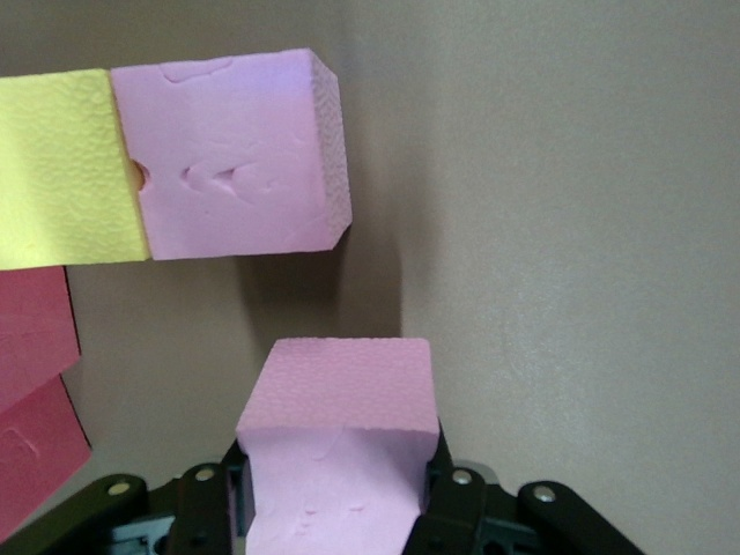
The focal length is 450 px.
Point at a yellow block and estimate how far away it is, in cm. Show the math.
Pixel: (65, 167)
Opposite edges: (62, 73), (75, 264)
Size in pixels = √((75 - 62)² + (264 - 73)²) = 191 px
Real size ≈ 5.9 cm
Depth = focal length · real size / size in pixels = 450 · 5.9 / 191 = 13.9 cm
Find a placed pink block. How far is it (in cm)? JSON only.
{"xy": [231, 157], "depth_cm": 13.8}
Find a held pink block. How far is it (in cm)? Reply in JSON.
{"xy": [338, 451], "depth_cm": 12.1}
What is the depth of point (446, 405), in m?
0.22
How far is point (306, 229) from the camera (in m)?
0.14
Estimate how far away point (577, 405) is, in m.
0.21
